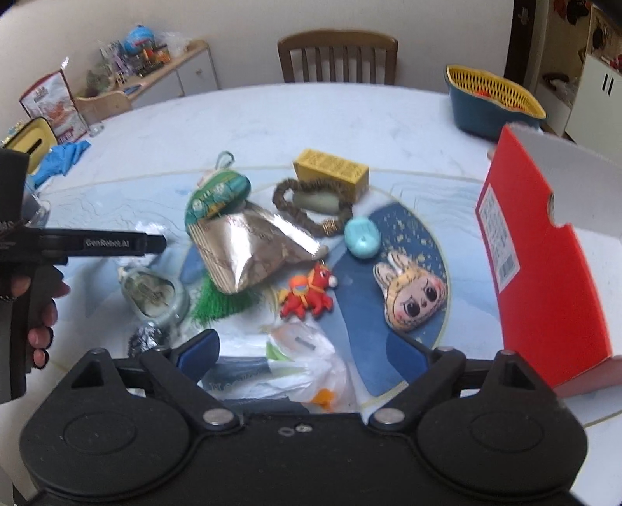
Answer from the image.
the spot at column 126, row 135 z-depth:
49.6 cm
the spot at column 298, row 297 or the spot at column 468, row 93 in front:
the spot at column 298, row 297
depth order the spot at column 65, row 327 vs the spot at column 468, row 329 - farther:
the spot at column 65, row 327
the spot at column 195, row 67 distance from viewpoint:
88.6 cm
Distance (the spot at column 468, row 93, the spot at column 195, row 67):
103.8 cm
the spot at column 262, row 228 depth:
23.2 cm
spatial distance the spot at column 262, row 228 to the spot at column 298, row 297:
6.2 cm
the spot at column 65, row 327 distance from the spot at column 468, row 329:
40.4 cm
